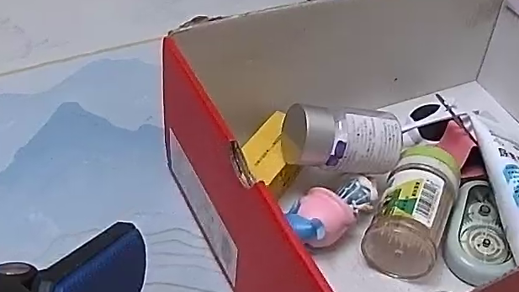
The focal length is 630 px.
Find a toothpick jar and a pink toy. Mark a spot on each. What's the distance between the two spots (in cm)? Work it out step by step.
Toothpick jar: at (413, 208), depth ≈ 36.7 cm
Pink toy: at (316, 212), depth ≈ 37.3 cm
Difference in the image plane ≈ 5.8 cm
Depth difference = 37.3 − 36.7 = 0.6 cm
Total distance = √(difference in the image plane² + depth difference²) = √(5.8² + 0.6²) = 5.8 cm
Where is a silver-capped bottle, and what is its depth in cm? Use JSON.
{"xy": [346, 136], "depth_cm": 38.5}
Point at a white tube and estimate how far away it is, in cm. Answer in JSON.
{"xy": [518, 183], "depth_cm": 38.8}
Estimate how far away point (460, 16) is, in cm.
49.3
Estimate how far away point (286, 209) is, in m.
0.408
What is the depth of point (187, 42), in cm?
36.4
